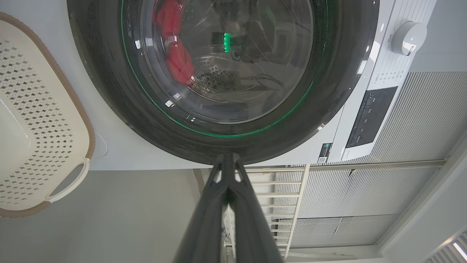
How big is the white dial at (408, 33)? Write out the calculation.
True span ≈ 5.4 cm
Edges: (404, 55), (412, 21)
Span in the image = sqrt((412 - 404)^2 + (55 - 21)^2) = 35 px
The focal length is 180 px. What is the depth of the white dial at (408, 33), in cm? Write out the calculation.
Depth = focal length * true span / span in the image = 180 * 5.4 / 35 = 27.8 cm
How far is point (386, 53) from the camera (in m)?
0.31
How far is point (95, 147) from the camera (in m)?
0.45
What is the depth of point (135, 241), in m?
0.82
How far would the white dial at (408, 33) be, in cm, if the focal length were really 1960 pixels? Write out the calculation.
Depth = focal length * true span / span in the image = 1960 * 5.4 / 35 = 302.4 cm
